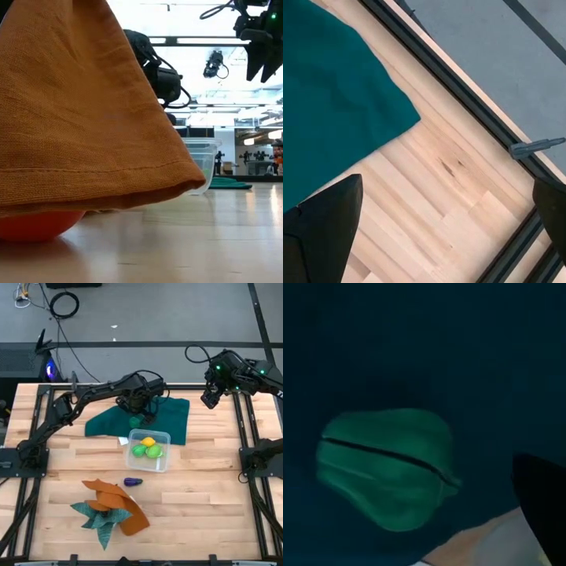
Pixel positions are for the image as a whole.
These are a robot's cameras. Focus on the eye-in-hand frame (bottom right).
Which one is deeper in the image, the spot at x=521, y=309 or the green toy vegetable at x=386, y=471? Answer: spot at x=521, y=309
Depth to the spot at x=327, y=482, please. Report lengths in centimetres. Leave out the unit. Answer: 12.7
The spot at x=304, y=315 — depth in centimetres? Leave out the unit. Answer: 11.7
